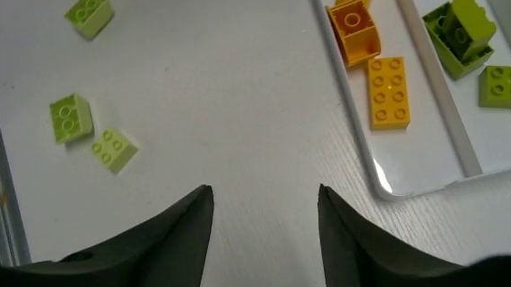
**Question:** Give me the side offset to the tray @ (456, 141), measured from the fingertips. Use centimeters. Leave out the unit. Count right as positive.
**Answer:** 16.0

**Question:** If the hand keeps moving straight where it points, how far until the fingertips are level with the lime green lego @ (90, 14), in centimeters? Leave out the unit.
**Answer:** 29.4

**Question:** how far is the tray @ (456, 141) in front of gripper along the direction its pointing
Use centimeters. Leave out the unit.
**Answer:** 12.5

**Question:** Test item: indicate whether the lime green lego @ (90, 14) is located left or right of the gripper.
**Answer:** left

